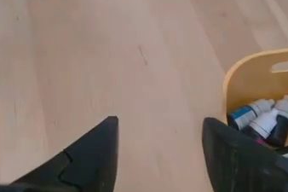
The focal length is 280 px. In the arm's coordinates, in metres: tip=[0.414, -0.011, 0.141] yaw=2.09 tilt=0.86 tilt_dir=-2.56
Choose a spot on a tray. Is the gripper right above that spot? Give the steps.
Tray: at (263, 71)
Spot straight below the gripper: (159, 190)
Offset right in the picture: about 0.084 m
Offset up in the picture: about 0.079 m
Picture right, in the arm's axes = (cos(yaw), sin(yaw)) = (cos(2.09), sin(2.09)) = (-0.496, 0.868)
Picture up, in the arm's axes = (-sin(yaw), cos(yaw)) = (-0.868, -0.496)
Move = offset right * picture right + offset up * picture up = 0.084 * (-0.496, 0.868) + 0.079 * (-0.868, -0.496) = (-0.110, 0.034) m
Target = tip + move = (0.414, -0.011) + (-0.110, 0.034) = (0.304, 0.023) m
Distance to move = sqrt((-0.110)^2 + 0.034^2) = 0.115 m
Lined up (within 0.02 m)? 0.115 >= 0.02, so no
